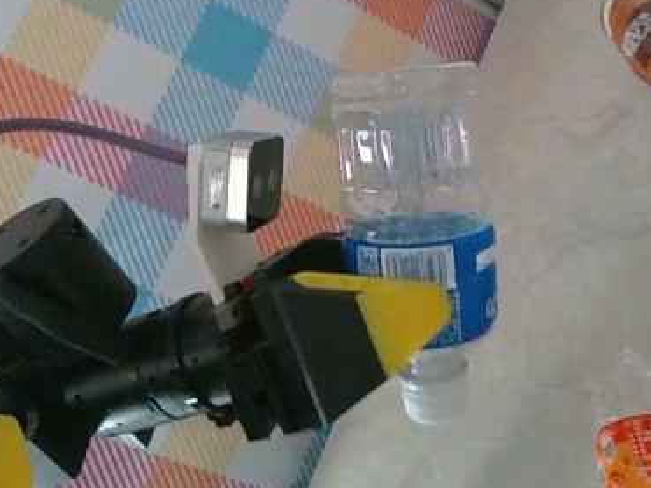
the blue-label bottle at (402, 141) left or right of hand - right
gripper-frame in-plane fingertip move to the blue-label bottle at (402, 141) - 16 millimetres to the right, then 36 millimetres down
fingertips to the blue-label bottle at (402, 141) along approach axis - 196 millimetres
